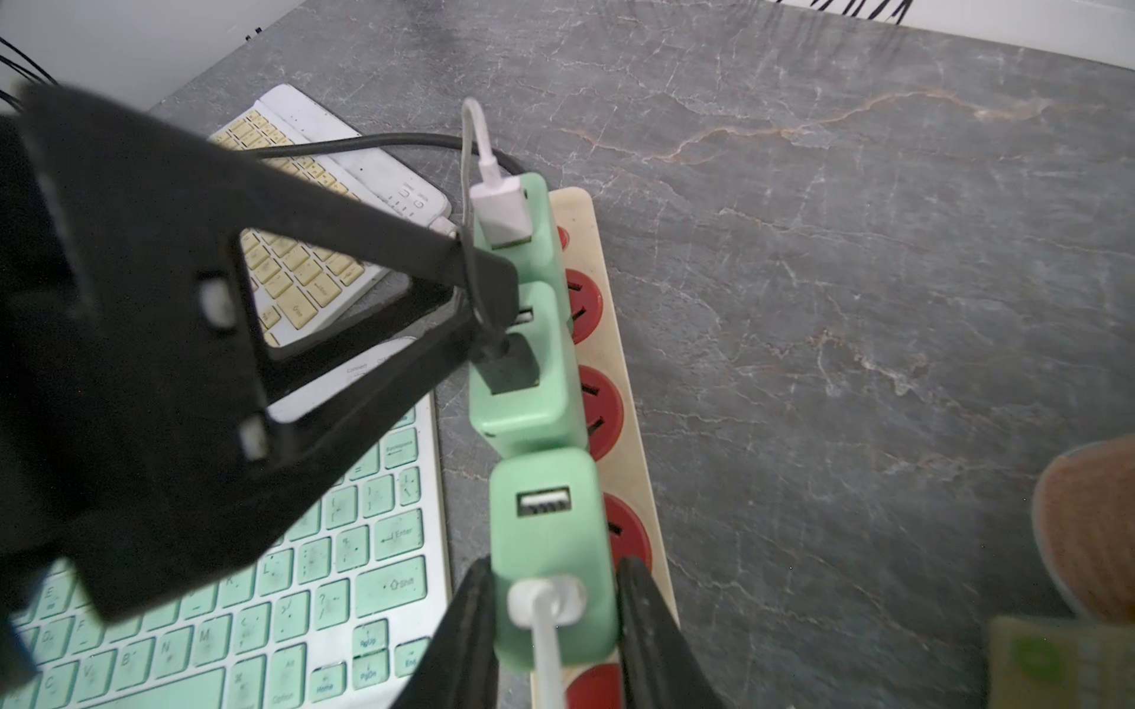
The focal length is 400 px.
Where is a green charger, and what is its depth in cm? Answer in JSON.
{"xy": [545, 496], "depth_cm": 9.0}
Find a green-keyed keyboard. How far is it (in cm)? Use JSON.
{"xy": [313, 628], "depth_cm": 15.4}
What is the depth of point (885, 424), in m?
0.15
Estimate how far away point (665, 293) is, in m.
0.20
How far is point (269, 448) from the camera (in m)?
0.07
